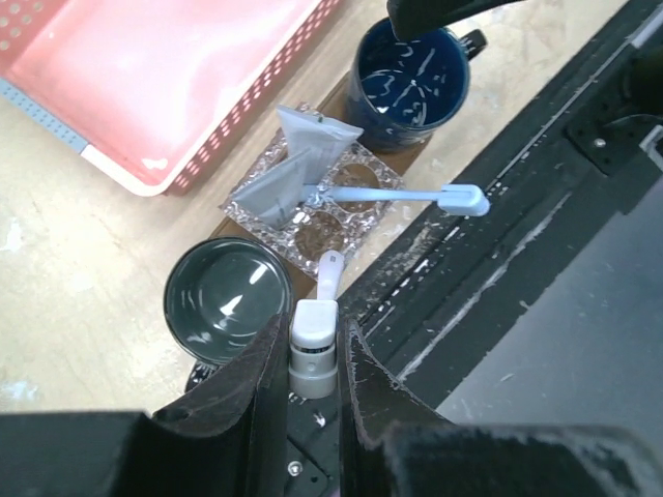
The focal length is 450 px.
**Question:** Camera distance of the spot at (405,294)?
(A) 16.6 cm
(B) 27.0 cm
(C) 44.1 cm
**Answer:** C

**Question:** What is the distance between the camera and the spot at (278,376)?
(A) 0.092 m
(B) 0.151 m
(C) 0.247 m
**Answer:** A

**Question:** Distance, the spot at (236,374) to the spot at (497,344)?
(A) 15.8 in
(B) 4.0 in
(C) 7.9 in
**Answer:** A

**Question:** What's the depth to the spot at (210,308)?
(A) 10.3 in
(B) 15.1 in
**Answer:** B

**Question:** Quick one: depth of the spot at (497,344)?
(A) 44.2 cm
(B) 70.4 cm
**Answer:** A

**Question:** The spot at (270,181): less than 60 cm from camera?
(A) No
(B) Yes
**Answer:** B

